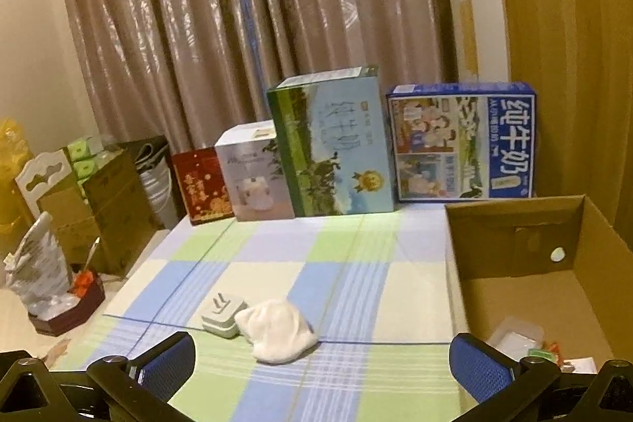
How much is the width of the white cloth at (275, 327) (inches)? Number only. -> 3.1
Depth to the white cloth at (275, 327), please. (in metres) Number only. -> 0.493
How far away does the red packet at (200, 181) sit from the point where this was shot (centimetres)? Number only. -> 79.9
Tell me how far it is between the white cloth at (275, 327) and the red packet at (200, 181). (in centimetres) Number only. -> 43.6
